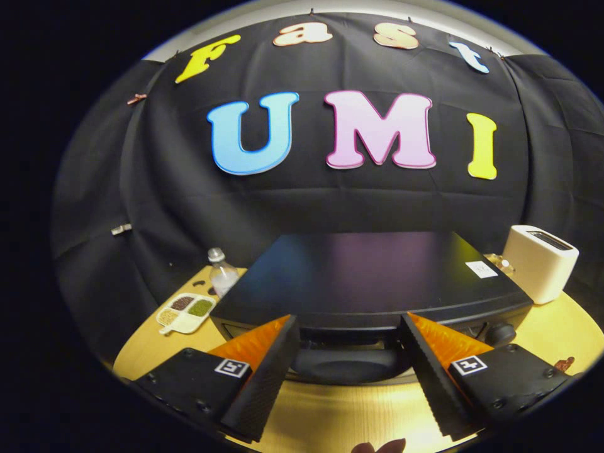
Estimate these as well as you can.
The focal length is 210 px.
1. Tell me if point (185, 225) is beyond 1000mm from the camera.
no
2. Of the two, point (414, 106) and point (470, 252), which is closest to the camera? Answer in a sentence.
It looks like point (470, 252) is nearer.
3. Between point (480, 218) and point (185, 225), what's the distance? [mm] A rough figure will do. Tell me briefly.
Best guess: 1132mm.
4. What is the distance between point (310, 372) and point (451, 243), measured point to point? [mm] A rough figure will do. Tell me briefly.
262mm
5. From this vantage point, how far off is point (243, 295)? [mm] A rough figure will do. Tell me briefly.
Roughly 198mm.
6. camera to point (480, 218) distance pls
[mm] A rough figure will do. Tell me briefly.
553mm, roughly.
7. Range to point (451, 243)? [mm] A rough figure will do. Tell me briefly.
Looks like 237mm.
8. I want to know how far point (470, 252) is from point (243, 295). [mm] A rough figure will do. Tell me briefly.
About 287mm.
